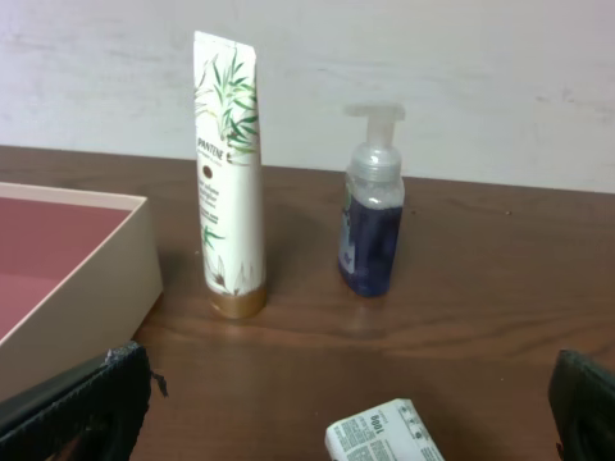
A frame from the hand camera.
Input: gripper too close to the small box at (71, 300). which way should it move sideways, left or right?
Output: Right
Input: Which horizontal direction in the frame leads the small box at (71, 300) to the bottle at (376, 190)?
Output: Right
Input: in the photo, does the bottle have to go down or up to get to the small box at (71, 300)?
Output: Down
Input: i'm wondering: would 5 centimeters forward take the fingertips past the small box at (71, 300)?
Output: No
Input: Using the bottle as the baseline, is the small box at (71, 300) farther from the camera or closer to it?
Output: Closer
